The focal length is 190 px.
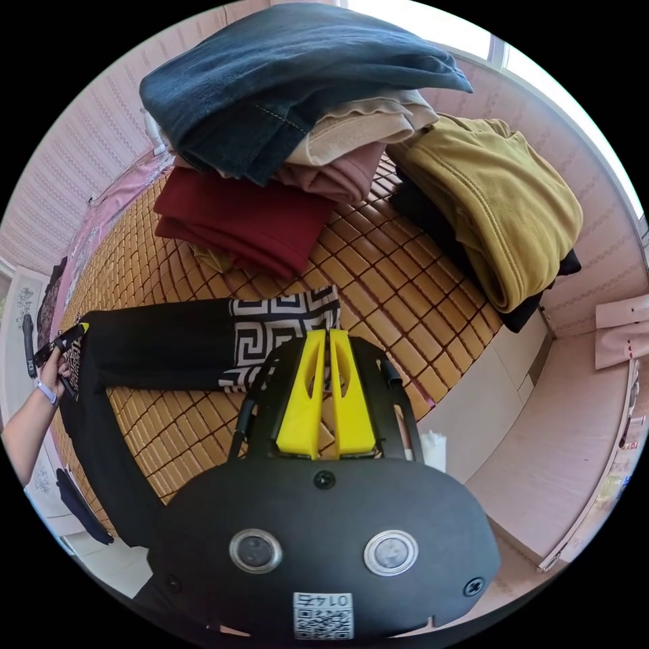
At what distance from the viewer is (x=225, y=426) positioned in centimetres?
18.4

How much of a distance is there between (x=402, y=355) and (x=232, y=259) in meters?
0.20

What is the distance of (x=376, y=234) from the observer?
21.7 cm

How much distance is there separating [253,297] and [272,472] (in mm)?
198

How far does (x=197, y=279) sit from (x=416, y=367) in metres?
0.30

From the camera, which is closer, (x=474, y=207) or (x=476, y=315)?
(x=474, y=207)

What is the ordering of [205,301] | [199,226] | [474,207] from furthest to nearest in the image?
[205,301] > [199,226] > [474,207]

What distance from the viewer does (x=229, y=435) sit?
0.18 m

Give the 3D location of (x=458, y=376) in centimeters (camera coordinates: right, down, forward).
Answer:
(14.9, 5.1, 17.8)

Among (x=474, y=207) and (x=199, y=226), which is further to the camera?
(x=199, y=226)

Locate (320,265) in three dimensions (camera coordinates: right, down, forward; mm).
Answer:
(-6, -76, 212)

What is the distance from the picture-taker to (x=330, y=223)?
0.735ft

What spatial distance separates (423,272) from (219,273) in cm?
25.8

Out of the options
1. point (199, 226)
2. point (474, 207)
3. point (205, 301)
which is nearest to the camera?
point (474, 207)

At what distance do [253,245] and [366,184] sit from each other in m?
0.12

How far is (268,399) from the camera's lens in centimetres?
7.2

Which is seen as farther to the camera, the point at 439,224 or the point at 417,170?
the point at 439,224

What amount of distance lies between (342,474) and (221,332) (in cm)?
20.0

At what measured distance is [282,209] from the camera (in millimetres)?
165

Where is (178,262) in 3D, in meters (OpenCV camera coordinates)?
(-0.232, -0.108, 0.234)

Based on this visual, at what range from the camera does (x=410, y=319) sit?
194 mm

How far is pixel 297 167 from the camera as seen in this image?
0.441 ft

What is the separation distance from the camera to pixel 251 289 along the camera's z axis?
0.21 metres
